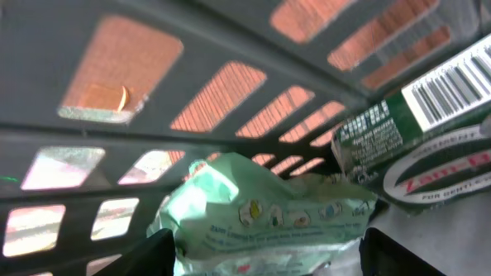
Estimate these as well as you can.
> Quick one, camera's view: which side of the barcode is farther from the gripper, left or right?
right
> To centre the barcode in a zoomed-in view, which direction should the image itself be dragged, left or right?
left
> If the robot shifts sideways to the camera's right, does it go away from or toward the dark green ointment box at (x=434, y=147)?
toward
